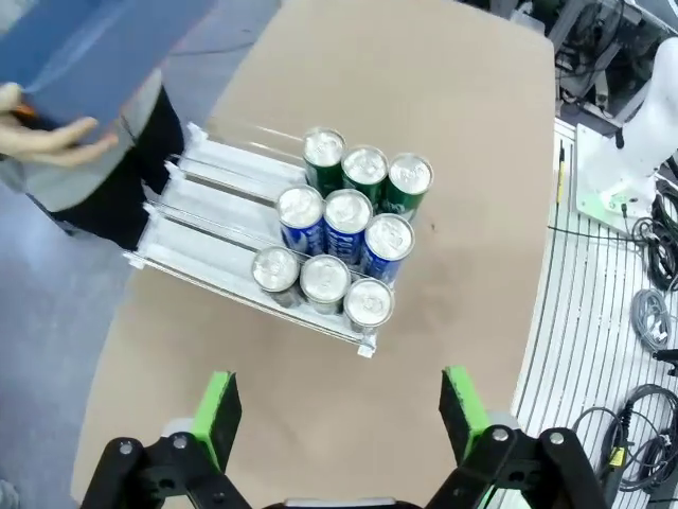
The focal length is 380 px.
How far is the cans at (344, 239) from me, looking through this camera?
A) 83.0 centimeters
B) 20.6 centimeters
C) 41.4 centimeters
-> C
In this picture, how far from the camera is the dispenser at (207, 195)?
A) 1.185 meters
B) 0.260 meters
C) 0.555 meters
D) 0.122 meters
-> C
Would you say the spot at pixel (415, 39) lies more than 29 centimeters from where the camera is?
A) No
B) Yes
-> B
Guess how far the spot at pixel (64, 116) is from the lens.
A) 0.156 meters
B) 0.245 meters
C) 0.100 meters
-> B
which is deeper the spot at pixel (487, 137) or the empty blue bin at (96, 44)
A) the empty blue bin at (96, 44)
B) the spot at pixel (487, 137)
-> B
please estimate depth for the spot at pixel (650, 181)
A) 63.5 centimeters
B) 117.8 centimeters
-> A
